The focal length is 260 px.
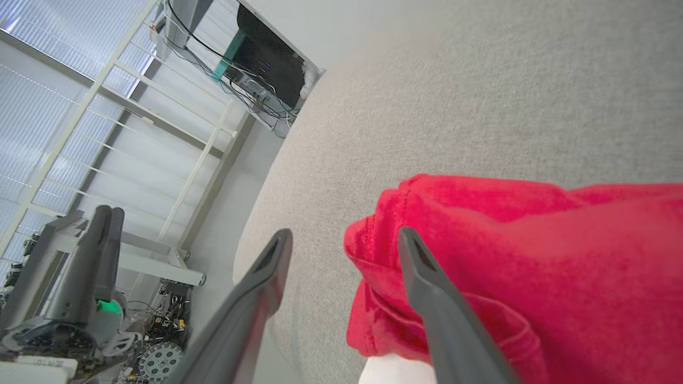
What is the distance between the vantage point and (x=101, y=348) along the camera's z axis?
0.576ft

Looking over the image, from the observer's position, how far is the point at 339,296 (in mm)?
225

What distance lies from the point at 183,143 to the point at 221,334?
98.91 inches

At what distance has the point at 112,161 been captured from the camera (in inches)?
76.91

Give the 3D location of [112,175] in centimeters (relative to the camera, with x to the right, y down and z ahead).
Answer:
(-175.8, -29.2, 196.9)

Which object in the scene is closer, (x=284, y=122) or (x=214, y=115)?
(x=284, y=122)

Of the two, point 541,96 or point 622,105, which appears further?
point 541,96

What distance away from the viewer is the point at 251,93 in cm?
153.0

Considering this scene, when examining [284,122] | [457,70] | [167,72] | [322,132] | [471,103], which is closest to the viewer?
[471,103]

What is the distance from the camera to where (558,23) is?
16.3 cm

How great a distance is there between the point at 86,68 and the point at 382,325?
2.687 meters

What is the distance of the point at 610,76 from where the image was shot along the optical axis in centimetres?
12.7

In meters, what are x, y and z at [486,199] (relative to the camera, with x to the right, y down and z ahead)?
(0.069, -0.007, 0.125)

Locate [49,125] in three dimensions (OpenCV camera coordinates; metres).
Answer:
(-2.048, -0.620, 1.742)

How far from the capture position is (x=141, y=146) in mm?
2021

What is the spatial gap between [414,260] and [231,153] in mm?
2471

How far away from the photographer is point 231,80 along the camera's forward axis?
1.456m

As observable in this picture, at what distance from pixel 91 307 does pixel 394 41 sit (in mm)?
409

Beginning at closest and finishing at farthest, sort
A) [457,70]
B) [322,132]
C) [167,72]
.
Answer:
1. [457,70]
2. [322,132]
3. [167,72]

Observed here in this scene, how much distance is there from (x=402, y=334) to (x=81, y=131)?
8.683 feet

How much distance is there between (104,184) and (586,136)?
2.663 meters

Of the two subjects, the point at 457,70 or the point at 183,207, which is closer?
the point at 457,70

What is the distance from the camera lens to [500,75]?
181 mm
